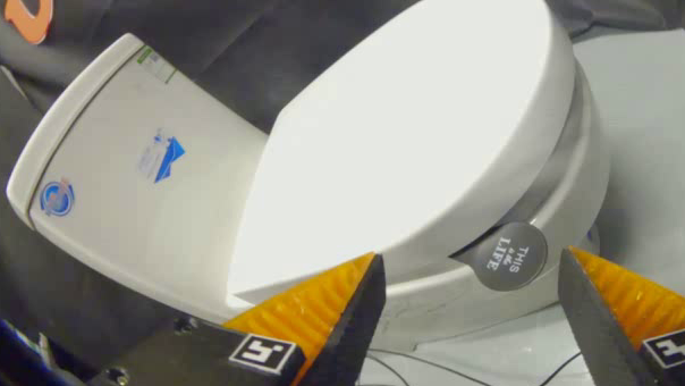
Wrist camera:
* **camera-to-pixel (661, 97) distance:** 439 mm
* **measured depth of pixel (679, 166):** 375 mm
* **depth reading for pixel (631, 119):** 476 mm
